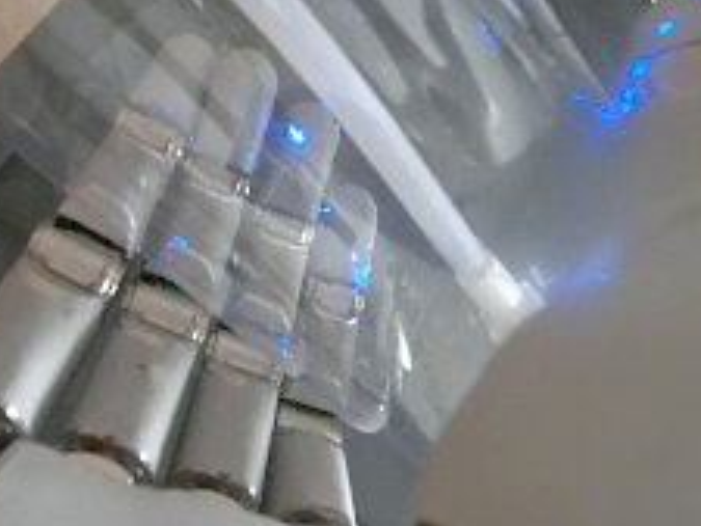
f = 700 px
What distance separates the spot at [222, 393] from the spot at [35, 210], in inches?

Roughly 20 inches.

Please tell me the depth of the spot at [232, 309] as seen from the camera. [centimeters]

That's 11 centimeters.

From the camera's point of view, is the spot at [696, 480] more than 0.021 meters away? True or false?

True.

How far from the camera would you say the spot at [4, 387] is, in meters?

0.08 meters or so.

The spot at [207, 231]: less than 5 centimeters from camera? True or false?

False.

